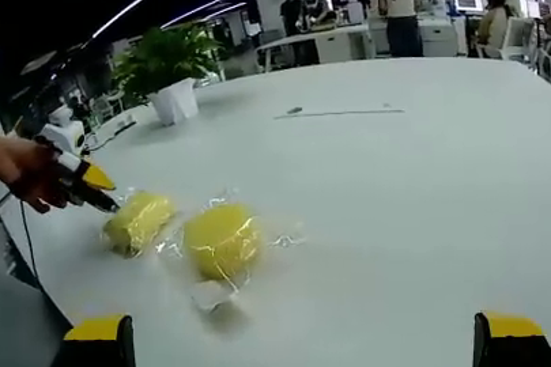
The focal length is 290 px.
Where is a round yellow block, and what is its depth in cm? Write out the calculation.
Pixel: (222, 238)
Endpoints: (193, 258), (255, 223)
Size in pixels = sqrt((255 - 193)**2 + (258 - 223)**2) = 71 px
True size ~ 7.0 cm
Depth = focal length * true size / size in pixels = 290 * 7.0 / 71 = 28.6 cm
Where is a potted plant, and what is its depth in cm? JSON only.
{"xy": [158, 72], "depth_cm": 73.2}
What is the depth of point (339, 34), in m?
2.88
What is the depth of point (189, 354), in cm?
19.8
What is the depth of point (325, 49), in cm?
303.4
